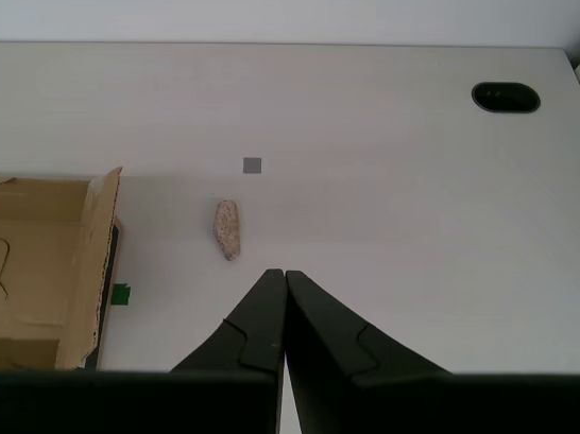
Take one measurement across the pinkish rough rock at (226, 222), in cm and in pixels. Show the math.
Actual size ≈ 7.0 cm
Endpoints: (226, 200), (226, 258)
Size in the image = 258 - 200 = 58 px
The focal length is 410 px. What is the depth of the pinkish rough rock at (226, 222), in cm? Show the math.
Depth = focal length × actual size / size in the image = 410 × 7.0 / 58 = 49.5 cm
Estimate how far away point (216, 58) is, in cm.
65.2
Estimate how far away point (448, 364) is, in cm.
44.5
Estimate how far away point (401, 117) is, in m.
0.596
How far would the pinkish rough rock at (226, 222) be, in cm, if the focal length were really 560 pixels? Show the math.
Depth = focal length × actual size / size in the image = 560 × 7.0 / 58 = 67.6 cm
